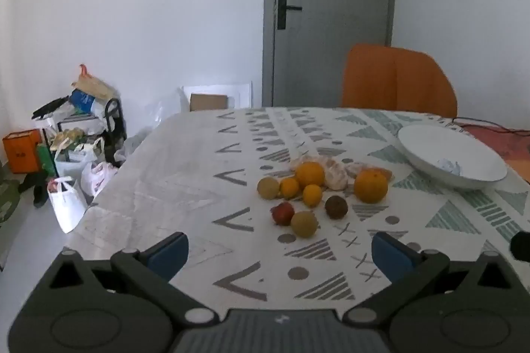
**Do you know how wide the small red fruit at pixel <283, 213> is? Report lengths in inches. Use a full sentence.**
Side to side, the width of the small red fruit at pixel <283, 213> is about 1.0 inches.

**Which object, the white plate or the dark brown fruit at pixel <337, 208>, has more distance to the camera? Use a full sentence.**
Ranking the white plate and the dark brown fruit at pixel <337, 208> by depth, the farther comes out as the white plate.

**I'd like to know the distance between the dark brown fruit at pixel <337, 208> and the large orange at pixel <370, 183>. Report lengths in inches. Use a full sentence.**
The dark brown fruit at pixel <337, 208> and the large orange at pixel <370, 183> are 2.3 inches apart.

